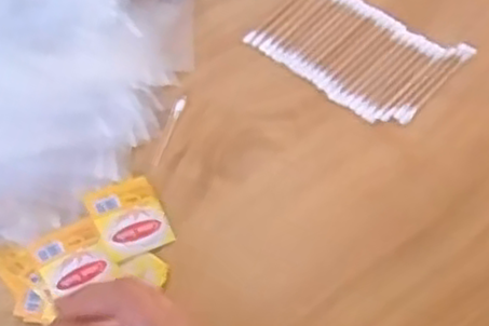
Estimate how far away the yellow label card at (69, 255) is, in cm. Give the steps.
Edge pixels: (37, 287), (108, 251)
True size ≈ 4.4 cm
Size in the image = √((108 − 37)² + (287 − 251)²) = 80 px
Focal length ≈ 780 px
Depth = focal length × true size / size in the image = 780 × 4.4 / 80 = 42.9 cm
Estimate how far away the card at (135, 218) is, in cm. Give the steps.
Edge pixels: (114, 183), (143, 254)
True size ≈ 4.3 cm
Size in the image = √((143 − 114)² + (254 − 183)²) = 77 px
Depth = focal length × true size / size in the image = 780 × 4.3 / 77 = 43.6 cm
